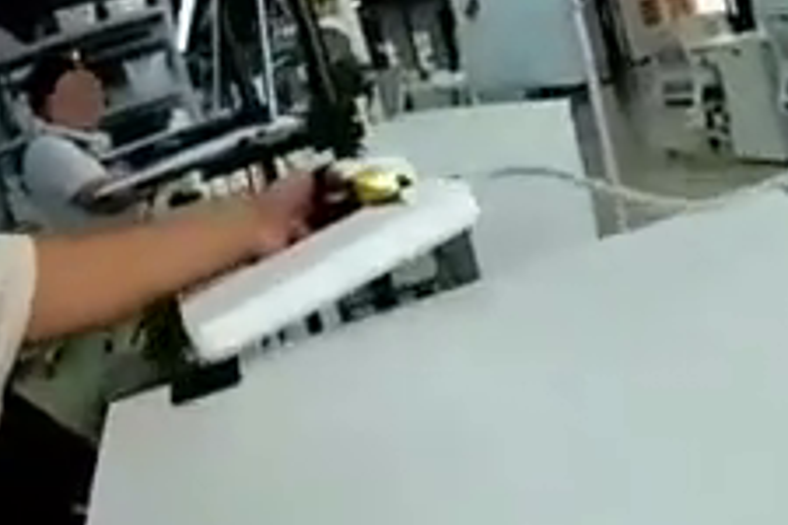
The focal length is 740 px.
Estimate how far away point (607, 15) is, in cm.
513.1
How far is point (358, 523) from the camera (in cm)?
28.0
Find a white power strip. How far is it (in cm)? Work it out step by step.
Pixel: (236, 309)
Edges: (191, 335), (470, 196)
Size in pixels = √((470 − 191)² + (335 − 196)²) = 312 px
Real size ≈ 23.2 cm
Depth = focal length × real size / size in pixels = 740 × 23.2 / 312 = 55.0 cm
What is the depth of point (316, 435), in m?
0.368
